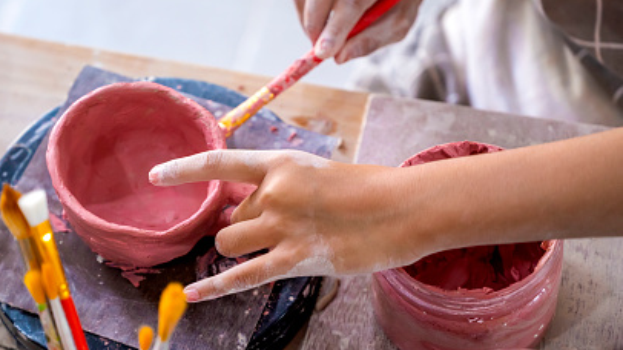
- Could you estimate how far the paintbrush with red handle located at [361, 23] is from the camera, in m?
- 0.735 meters or so.
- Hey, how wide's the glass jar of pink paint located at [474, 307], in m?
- That'd be about 0.100 meters.
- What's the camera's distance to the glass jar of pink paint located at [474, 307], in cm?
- Estimated at 58.4 centimeters.
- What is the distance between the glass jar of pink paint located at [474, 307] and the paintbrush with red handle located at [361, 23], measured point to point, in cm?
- Estimated: 22.5 centimeters.
